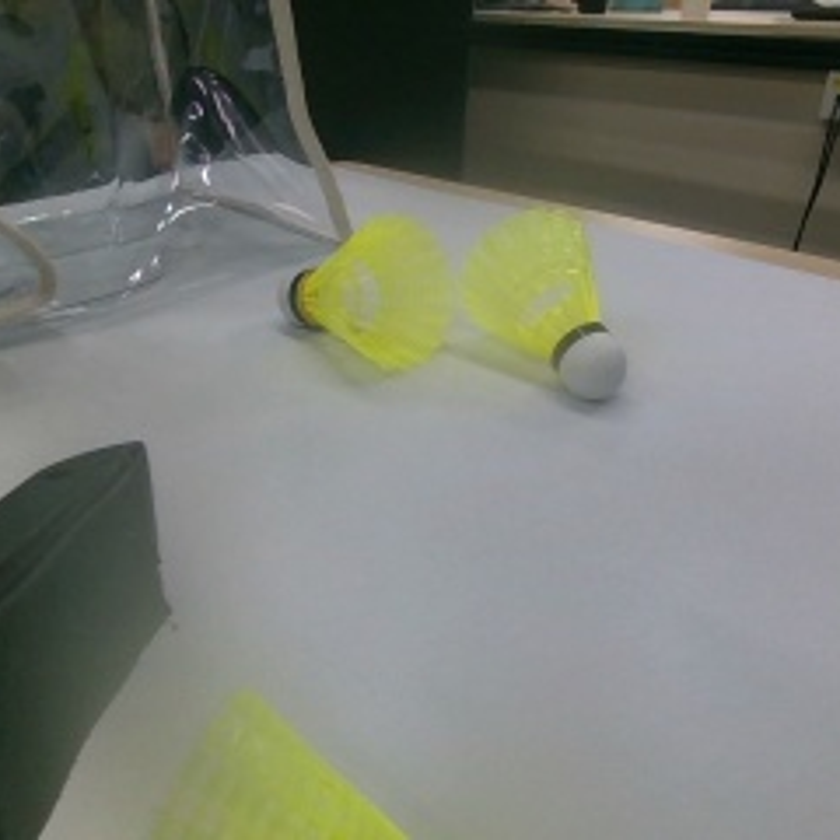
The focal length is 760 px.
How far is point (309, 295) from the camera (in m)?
0.34
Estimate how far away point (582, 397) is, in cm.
29.6
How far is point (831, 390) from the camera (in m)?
0.31
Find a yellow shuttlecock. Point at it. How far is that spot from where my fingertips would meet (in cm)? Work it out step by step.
Where the fingertips would meet: at (504, 463), depth ≈ 11.2 cm
Yellow shuttlecock: at (530, 288), depth ≈ 31.1 cm
Forward = object depth - fingertip depth = 31.1 - 11.2 = 19.9 cm
Right of the fingertips ≈ 2.6 cm
Down from the fingertips ≈ -6.0 cm
Total distance = √(forward² + right² + down²) = √(19.9² + 2.6² + (-6.0)²) = 20.9 cm
